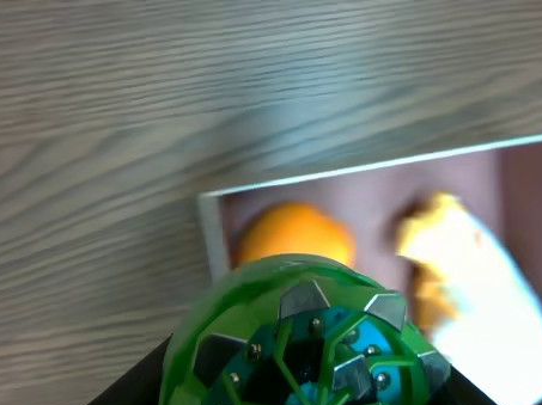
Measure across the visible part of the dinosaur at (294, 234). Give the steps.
Actual size ≈ 6.2 cm
Endpoints: (244, 234), (352, 234)
Size in pixels = 352 - 244 = 108 px
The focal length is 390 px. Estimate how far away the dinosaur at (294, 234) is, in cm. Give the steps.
Distance from the camera = focal length · actual size / size in pixels = 390 · 6.2 / 108 = 22.4 cm
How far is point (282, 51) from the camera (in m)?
0.245
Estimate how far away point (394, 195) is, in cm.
26.5
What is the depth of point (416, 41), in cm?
25.3
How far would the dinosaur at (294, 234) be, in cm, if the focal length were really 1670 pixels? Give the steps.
Distance from the camera = focal length · actual size / size in pixels = 1670 · 6.2 / 108 = 95.9 cm
